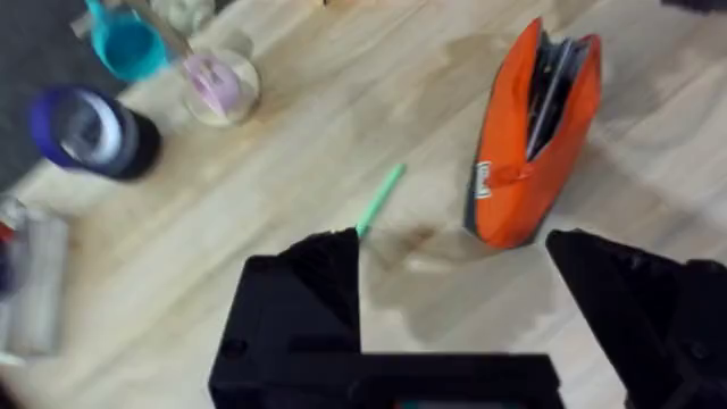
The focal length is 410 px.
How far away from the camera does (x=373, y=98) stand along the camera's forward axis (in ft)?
1.661

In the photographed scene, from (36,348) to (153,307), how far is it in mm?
166

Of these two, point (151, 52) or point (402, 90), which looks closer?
point (151, 52)

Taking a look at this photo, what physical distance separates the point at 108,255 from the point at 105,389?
0.167 metres

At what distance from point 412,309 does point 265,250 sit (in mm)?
189

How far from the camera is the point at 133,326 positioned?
52.1 centimetres

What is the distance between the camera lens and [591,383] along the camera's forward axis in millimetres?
418

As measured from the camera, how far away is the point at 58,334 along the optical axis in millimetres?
539

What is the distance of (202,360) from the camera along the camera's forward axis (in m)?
0.498

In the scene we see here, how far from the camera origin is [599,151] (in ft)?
1.481

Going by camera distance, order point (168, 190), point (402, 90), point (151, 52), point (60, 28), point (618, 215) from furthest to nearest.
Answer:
point (60, 28)
point (168, 190)
point (402, 90)
point (618, 215)
point (151, 52)

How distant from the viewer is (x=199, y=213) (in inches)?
20.67

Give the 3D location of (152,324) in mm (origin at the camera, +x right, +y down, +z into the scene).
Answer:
(-259, 144, 517)

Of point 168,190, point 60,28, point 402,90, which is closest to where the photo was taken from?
point 402,90

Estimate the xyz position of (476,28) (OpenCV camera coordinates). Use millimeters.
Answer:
(140, -216, 497)

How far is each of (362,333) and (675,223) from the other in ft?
1.144

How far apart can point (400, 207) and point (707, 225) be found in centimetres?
31.3

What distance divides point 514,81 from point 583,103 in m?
0.067

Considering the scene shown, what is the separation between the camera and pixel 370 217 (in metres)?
0.482

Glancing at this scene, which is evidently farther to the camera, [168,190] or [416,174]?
[168,190]

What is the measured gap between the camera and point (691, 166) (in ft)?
1.421

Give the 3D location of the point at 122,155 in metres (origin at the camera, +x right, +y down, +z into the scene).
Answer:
(-0.289, -0.065, 0.502)

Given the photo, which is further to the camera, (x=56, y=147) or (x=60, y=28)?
(x=60, y=28)
